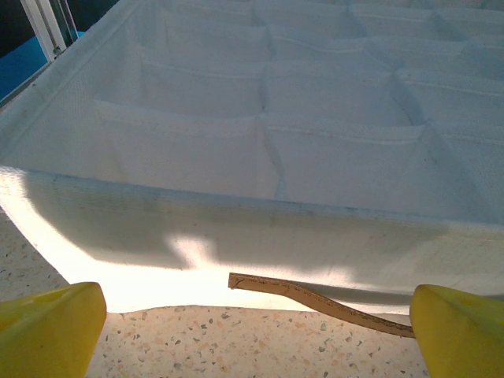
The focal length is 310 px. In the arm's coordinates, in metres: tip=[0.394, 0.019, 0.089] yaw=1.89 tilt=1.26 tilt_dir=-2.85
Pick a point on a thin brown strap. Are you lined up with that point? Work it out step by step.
Thin brown strap: at (316, 298)
Going straight down, the gripper lands at: (243, 370)
Error right in the image ≈ 0.025 m
Error up in the image ≈ 0.013 m
Image right, in the arm's axes = (cos(yaw), sin(yaw)) = (cos(1.89), sin(1.89)) = (-0.314, 0.949)
Image up, in the arm's axes = (-sin(yaw), cos(yaw)) = (-0.949, -0.314)
Move = error right · image right + error up · image up = 0.025 · (-0.314, 0.949) + 0.013 · (-0.949, -0.314) = (-0.020, 0.020) m
Target = tip + move = (0.394, 0.019) + (-0.020, 0.020) = (0.374, 0.039) m
Length of the move = √((-0.020)² + 0.020²) = 0.028 m
Lined up (within 0.02 m)? 0.028 ≥ 0.02, so no
